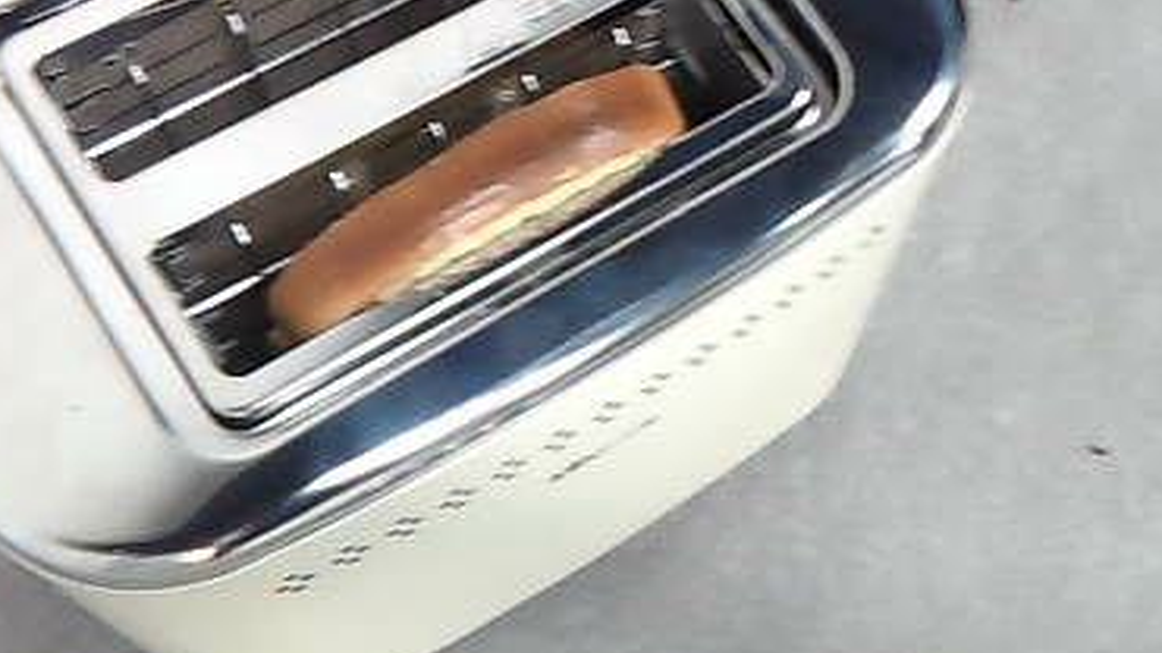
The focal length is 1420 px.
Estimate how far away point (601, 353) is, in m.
0.31
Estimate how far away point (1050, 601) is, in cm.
48.2
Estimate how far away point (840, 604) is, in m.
0.47
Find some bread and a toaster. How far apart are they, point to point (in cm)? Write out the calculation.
Bread: at (535, 167), depth ≈ 29.4 cm
Toaster: at (70, 161), depth ≈ 30.3 cm
Offset across the image ≈ 9.9 cm
Depth offset = 30.3 - 29.4 = 0.9 cm
Total distance = sqrt(offset across the image^2 + depth offset^2) = sqrt(9.9^2 + 0.9^2) = 9.9 cm
